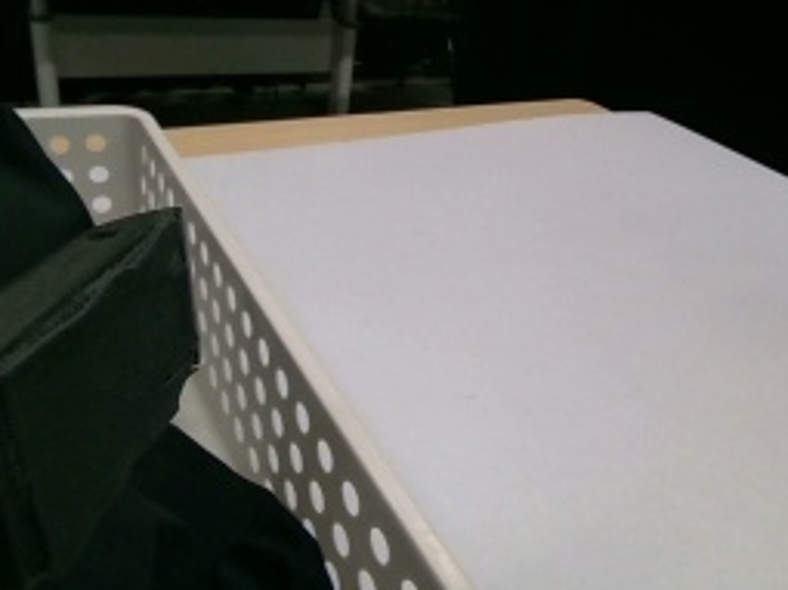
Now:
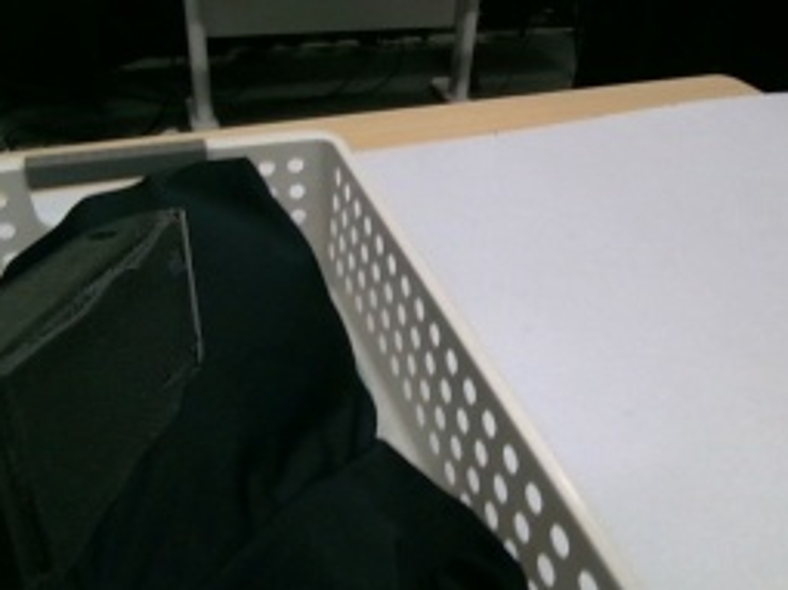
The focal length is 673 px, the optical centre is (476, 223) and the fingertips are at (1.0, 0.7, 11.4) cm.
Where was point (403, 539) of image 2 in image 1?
[176, 524]
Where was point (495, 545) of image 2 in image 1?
[296, 530]
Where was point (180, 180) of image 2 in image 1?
out of view
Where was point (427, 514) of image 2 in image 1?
[218, 506]
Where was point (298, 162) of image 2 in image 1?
[98, 139]
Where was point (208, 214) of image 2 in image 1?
out of view
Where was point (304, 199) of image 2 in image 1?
[108, 183]
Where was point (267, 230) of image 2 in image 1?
[34, 190]
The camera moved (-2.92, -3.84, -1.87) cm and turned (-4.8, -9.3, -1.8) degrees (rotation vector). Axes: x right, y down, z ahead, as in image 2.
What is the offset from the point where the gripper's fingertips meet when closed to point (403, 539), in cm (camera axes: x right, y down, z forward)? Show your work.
In image 1: (176, 524)
Lens distortion: small
Without the rotation = (176, 524) rotated by (4.8, 9.3, 1.8) degrees = (299, 437)
Parallax in x = 299 - 403 = -104 px
Pixels from centre = 299 - 476 = -177 px
Depth = (focal length * move right - pixels from centre * move ahead) / parallax = (673 * (-2.92) - (-177) * (-1.87)) / (-104) = (-1965.16 - 330.99) / (-104) = -2296.15 / (-104) = 22.1 cm
Right of the camera = (x - centre x) * depth / focal length = (403 - 476) * 22.1 / 673 = -2.4 cm
Down from the camera = (y - centre y) * depth / focal length = (539 - 223) * 22.1 / 673 = 10.4 cm
Offset = (right, down, depth) - fingertips = (-2.4, 10.4, 22.1) - (1.0, 0.7, 11.4) = (-3.4, 9.7, 10.7) cm
Is that point where the fingertips would close? no
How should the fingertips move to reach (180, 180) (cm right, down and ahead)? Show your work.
In image 1: out of view, so can't triangulate
Depth by eye ≈ 26.4 cm
Right of the camera = (x - centre x) * depth / focal length = (180 - 476) * 26.4 / 673 = -11.6 cm
Down from the camera = (y - centre y) * depth / focal length = (180 - 223) * 26.4 / 673 = -1.7 cm
Offset = (right, down, depth) - fingertips = (-11.6, -1.7, 26.4) - (1.0, 0.7, 11.4) = (-12.6, -2.4, 15.0) cm
Is that point where the fingertips would close? no
